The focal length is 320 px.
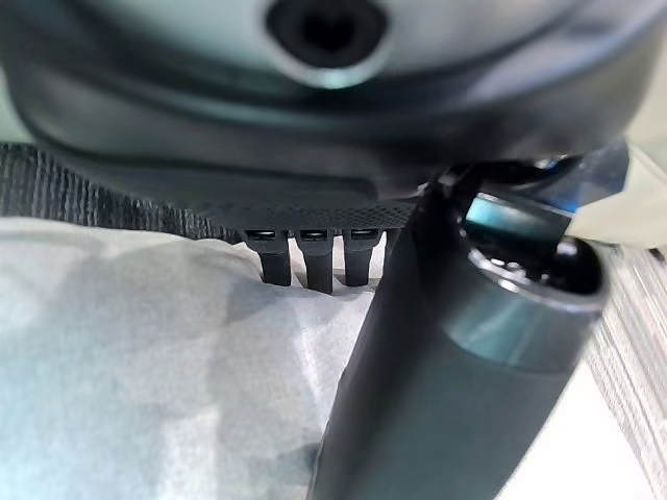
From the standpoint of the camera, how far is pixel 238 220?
0.321 feet

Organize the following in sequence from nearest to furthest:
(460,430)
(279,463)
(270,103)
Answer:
(270,103) → (460,430) → (279,463)

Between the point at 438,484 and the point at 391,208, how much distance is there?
7.3 cm

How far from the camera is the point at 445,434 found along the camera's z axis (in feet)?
0.245

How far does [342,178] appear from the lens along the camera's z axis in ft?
0.219

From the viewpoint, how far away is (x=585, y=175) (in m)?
0.069

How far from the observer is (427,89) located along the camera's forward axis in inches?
2.07

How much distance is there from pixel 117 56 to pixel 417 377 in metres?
0.083

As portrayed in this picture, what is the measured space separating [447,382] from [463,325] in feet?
0.047

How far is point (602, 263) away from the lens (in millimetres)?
69

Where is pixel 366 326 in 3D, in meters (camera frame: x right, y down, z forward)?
(0.005, 0.019, 0.094)

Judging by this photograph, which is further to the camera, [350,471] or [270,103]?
[350,471]

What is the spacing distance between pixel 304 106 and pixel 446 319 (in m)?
0.052

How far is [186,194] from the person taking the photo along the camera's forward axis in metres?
0.073

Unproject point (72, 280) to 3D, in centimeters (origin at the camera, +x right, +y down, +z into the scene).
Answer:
(-13.6, 0.9, 15.5)

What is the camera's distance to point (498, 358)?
66 millimetres

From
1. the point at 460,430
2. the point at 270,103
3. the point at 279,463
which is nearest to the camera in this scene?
the point at 270,103

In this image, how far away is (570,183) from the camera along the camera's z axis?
0.225 ft

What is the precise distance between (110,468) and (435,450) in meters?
0.135

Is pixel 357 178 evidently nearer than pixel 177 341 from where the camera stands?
Yes

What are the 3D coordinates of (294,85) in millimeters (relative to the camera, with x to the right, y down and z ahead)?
(-9, -29, 52)

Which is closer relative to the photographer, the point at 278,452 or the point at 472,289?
the point at 472,289

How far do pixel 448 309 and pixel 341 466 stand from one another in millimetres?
64
